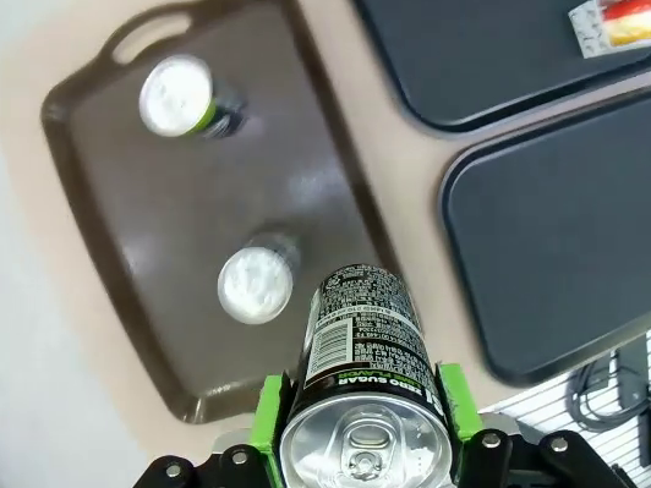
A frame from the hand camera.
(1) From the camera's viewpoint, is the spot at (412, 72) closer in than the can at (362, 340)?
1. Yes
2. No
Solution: 2
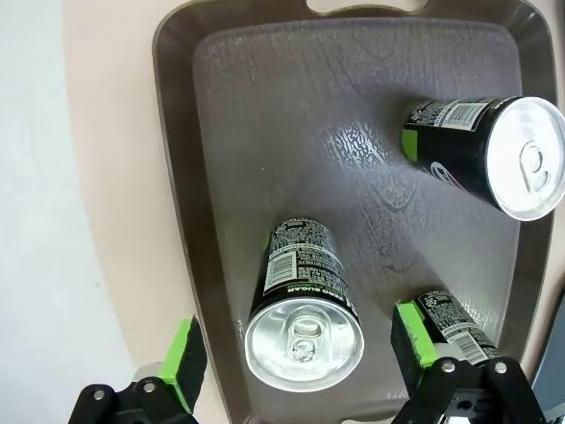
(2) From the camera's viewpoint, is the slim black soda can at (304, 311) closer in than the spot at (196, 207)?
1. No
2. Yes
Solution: 2
